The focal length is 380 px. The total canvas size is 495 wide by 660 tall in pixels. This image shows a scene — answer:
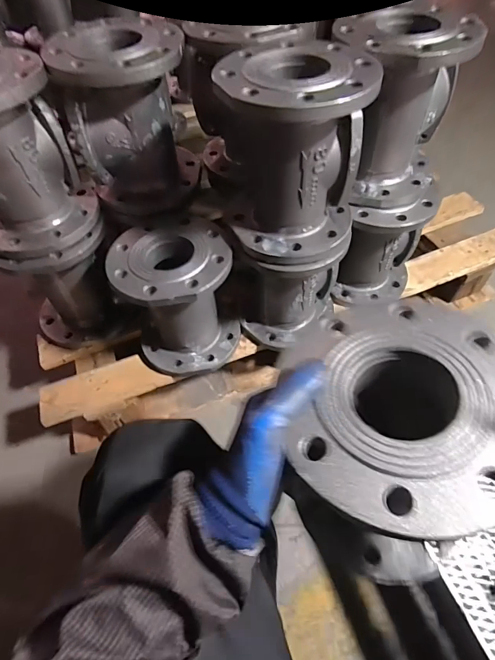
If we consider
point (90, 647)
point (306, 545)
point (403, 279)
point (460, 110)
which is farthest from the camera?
point (460, 110)

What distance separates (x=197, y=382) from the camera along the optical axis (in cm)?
86.8

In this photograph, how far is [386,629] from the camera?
0.619m

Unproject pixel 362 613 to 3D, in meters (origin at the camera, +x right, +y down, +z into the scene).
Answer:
(0.194, 0.476, 0.634)

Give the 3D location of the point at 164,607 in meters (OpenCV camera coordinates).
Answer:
(-0.057, 0.188, 0.256)

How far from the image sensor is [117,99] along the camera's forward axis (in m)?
0.541

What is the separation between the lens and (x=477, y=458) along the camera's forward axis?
24.8 cm

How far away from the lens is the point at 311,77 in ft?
1.415

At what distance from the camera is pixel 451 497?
23.7 centimetres

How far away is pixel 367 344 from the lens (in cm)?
31.8

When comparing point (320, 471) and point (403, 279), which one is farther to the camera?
point (403, 279)

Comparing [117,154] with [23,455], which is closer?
[117,154]

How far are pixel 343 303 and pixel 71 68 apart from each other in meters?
0.591

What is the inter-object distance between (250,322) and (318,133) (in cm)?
39.9

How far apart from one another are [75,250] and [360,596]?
29.60 inches

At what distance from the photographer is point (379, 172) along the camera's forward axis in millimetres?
631

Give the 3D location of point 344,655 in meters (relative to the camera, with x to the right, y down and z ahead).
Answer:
(0.158, 0.528, 0.611)

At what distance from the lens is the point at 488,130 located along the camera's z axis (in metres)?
1.544

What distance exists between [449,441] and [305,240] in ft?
1.248

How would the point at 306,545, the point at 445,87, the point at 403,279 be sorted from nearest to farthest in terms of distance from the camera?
1. the point at 445,87
2. the point at 306,545
3. the point at 403,279

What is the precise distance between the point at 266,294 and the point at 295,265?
146 millimetres

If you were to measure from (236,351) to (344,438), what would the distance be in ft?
1.599

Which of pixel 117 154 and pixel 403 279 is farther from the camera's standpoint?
pixel 403 279
